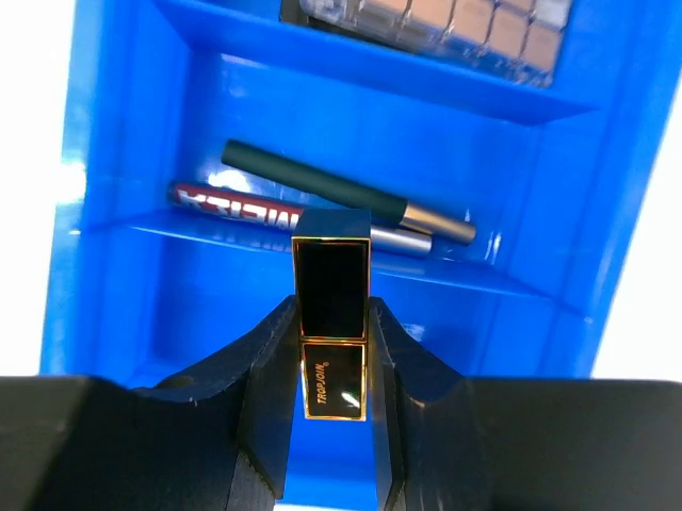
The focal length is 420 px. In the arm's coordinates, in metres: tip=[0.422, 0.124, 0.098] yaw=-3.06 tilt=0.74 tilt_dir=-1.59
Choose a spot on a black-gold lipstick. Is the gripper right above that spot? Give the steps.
Black-gold lipstick: pixel (331, 275)
Going straight down, the gripper lands at: (334, 306)
Offset right in the image: about -0.001 m
Offset up in the image: about 0.015 m
Image right, in the arm's axes = (cos(yaw), sin(yaw)) = (cos(-3.06), sin(-3.06)) = (-0.997, -0.082)
Image up, in the arm's axes = (-sin(yaw), cos(yaw)) = (0.082, -0.997)
Move = offset right * image right + offset up * image up = -0.001 * (-0.997, -0.082) + 0.015 * (0.082, -0.997) = (0.002, -0.015) m
New position = tip + move = (0.422, 0.124) + (0.002, -0.015) = (0.424, 0.109) m
Length of the move = sqrt(0.002^2 + (-0.015)^2) = 0.015 m
Lined up (within 0.02 m)? 0.015 < 0.02, so yes
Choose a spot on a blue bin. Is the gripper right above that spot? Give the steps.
Blue bin: pixel (117, 161)
Going straight down, the gripper lands at: (334, 306)
Offset right in the image: about -0.075 m
Offset up in the image: about 0.051 m
Image right, in the arm's axes = (cos(yaw), sin(yaw)) = (cos(-3.06), sin(-3.06)) = (-0.997, -0.082)
Image up, in the arm's axes = (-sin(yaw), cos(yaw)) = (0.082, -0.997)
Move = offset right * image right + offset up * image up = -0.075 * (-0.997, -0.082) + 0.051 * (0.082, -0.997) = (0.079, -0.045) m
New position = tip + move = (0.422, 0.124) + (0.079, -0.045) = (0.501, 0.079) m
Length of the move = sqrt(0.079^2 + (-0.045)^2) = 0.091 m
Lined up (within 0.02 m)? 0.091 >= 0.02, so no
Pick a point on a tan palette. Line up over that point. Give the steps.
Tan palette: pixel (448, 16)
Going straight down, the gripper lands at: (334, 306)
Offset right in the image: about 0.053 m
Offset up in the image: about 0.119 m
Image right, in the arm's axes = (cos(yaw), sin(yaw)) = (cos(-3.06), sin(-3.06)) = (-0.997, -0.082)
Image up, in the arm's axes = (-sin(yaw), cos(yaw)) = (0.082, -0.997)
Move = offset right * image right + offset up * image up = 0.053 * (-0.997, -0.082) + 0.119 * (0.082, -0.997) = (-0.043, -0.123) m
New position = tip + move = (0.422, 0.124) + (-0.043, -0.123) = (0.379, 0.001) m
Length of the move = sqrt((-0.043)^2 + (-0.123)^2) = 0.130 m
Lined up before the move (within 0.02 m)? 0.130 >= 0.02, so no
